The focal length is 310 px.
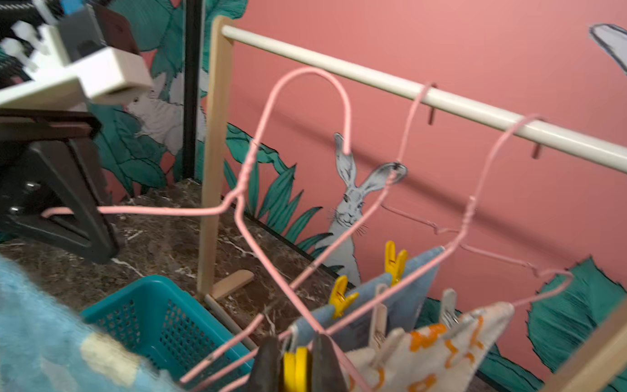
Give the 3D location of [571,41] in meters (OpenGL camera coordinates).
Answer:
(0.351, 0.198, -0.432)

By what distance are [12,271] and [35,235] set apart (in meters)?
0.02

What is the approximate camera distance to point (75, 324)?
0.18 meters

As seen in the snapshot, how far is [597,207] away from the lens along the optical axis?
0.47 m

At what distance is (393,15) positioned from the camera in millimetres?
528

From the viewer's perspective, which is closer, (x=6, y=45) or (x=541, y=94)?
(x=6, y=45)

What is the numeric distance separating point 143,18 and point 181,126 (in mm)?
286

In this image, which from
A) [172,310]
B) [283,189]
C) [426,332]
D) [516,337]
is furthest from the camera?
[283,189]

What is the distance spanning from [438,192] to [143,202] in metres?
0.69

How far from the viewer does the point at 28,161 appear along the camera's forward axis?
17.0cm

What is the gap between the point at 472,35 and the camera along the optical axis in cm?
48.2

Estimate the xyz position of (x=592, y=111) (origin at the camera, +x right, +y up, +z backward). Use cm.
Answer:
(38.0, 11.0, -44.2)

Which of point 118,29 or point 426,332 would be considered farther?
point 426,332

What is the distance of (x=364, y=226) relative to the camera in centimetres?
67.3

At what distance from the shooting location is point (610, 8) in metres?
0.41

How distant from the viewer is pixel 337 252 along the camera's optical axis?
28.63 inches

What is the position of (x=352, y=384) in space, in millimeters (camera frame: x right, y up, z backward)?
(34, -161, -297)

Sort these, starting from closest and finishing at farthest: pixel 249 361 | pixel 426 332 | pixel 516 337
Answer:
1. pixel 426 332
2. pixel 249 361
3. pixel 516 337

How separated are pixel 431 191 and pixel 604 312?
28.9 centimetres

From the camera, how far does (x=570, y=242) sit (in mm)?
499

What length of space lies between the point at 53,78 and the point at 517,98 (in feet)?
1.84

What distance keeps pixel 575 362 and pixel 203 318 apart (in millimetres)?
386

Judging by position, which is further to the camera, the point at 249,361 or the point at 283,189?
the point at 283,189
